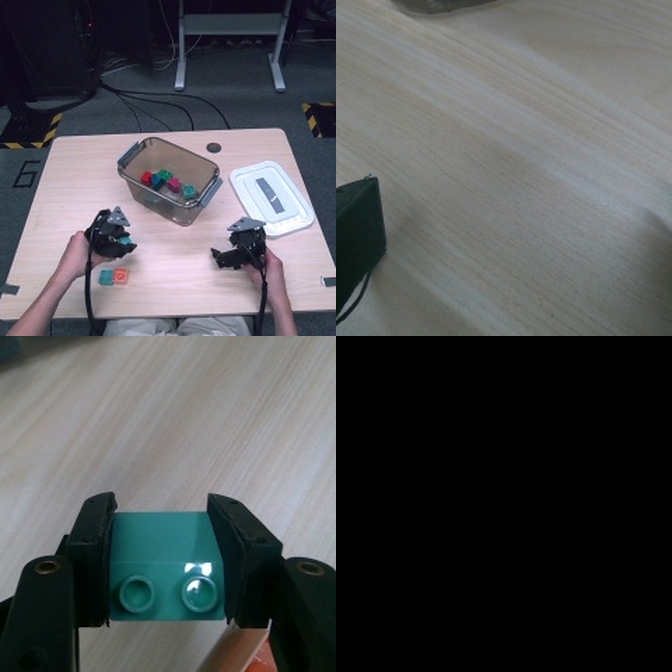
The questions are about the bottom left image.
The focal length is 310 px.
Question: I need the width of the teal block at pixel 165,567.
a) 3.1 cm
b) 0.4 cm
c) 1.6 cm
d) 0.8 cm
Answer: a

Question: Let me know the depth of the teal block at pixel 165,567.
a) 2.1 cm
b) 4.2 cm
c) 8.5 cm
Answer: c

